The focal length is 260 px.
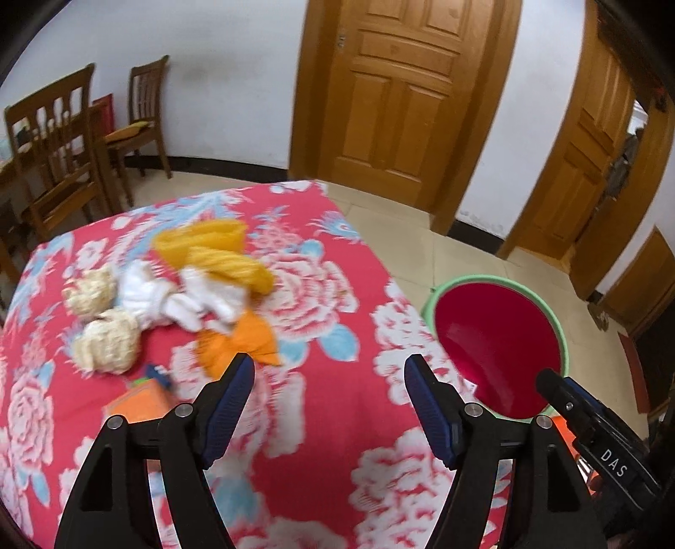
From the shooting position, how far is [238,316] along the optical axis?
0.700 ft

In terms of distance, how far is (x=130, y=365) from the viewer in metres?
0.16

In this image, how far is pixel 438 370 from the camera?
0.22 metres

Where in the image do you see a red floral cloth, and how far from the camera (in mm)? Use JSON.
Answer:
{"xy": [321, 422], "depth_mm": 180}

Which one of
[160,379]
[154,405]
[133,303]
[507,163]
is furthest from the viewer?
[507,163]

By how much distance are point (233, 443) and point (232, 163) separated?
5.524 ft

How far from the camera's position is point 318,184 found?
435mm

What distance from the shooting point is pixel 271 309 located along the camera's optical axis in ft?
0.80

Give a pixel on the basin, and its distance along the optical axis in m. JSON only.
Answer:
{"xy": [435, 296], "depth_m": 0.330}

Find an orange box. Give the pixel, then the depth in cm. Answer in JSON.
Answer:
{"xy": [139, 401], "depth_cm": 11.7}

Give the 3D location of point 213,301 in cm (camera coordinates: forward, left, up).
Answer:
(21.0, 10.3, -1.1)

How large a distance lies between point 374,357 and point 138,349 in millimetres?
209

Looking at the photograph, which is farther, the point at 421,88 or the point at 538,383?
the point at 421,88

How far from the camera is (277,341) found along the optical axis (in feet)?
0.73

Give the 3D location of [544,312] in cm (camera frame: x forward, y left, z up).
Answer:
(31.2, -33.8, -3.7)

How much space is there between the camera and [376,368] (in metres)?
0.22

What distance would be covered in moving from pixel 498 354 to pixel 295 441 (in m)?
0.43

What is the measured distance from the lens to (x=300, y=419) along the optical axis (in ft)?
0.59

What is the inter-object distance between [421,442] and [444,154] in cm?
152.5

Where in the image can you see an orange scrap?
(241, 346)

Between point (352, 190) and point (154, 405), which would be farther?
point (352, 190)
